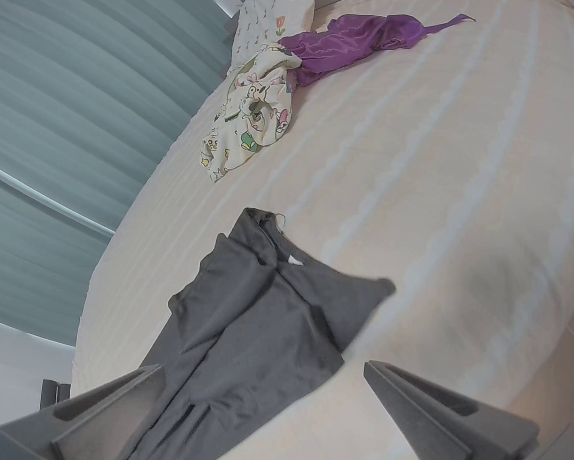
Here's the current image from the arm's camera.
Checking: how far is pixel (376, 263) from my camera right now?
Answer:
It's 17.1 centimetres away.
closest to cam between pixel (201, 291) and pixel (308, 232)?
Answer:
I'd say pixel (308, 232).
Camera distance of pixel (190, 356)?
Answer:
I'd say 21.7 centimetres.
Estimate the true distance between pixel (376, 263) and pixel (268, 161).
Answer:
About 24.4 centimetres.
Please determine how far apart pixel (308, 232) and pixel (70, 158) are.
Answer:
Roughly 174.3 centimetres in a straight line.
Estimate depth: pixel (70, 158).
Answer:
About 103.2 centimetres.
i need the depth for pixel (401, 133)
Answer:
About 22.1 centimetres from the camera.
